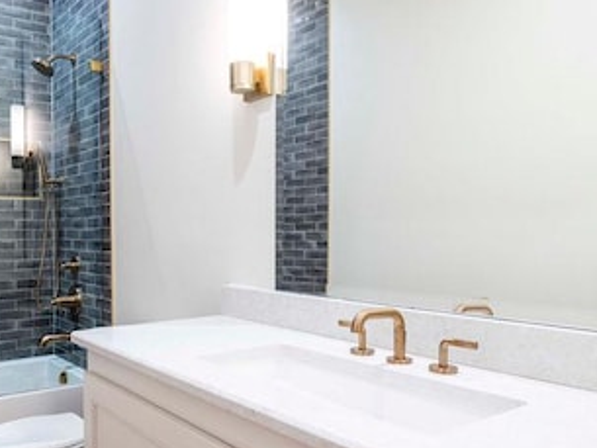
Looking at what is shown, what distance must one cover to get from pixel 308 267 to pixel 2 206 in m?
1.77

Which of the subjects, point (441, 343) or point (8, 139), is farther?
point (8, 139)

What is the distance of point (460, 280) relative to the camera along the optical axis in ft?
4.65

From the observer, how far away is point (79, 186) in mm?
2815

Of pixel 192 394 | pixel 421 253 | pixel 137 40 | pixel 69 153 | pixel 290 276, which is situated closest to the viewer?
pixel 192 394

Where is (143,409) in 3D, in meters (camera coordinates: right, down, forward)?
(-0.38, 0.46, 1.31)

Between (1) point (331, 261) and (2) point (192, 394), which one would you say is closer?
(2) point (192, 394)

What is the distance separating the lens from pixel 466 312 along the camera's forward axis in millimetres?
1377

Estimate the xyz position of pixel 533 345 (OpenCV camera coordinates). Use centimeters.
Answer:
(46, 25, 124)

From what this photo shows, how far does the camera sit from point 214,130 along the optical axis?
2.03m

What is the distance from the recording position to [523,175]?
4.41 feet

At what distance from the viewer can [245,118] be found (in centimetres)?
193

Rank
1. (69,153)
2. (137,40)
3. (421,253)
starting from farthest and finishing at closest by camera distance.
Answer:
(69,153) > (137,40) > (421,253)

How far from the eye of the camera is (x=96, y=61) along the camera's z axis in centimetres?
271

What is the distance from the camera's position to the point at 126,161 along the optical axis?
2489mm

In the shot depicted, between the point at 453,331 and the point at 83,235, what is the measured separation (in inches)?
81.5

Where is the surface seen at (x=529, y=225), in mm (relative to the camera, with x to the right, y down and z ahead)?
(482, 7, 1324)

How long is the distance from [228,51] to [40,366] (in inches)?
73.3

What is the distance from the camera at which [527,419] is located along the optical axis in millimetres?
961

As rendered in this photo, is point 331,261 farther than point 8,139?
No

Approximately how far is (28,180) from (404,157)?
6.73ft

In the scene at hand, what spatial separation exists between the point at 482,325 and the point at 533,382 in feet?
0.50

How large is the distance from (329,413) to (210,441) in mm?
310
